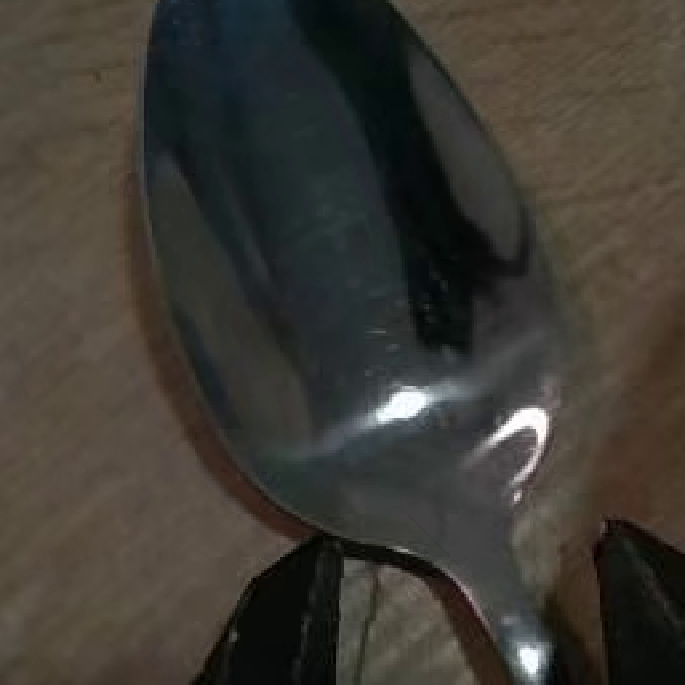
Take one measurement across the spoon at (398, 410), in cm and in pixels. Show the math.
Actual span ≈ 3.6 cm
Edge pixels: (240, 466), (562, 353)
Apparent span = sqrt((562 - 240)^2 + (466 - 353)^2) = 341 px
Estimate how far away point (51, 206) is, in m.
0.11
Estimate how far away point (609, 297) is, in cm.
11.7
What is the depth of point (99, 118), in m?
0.11
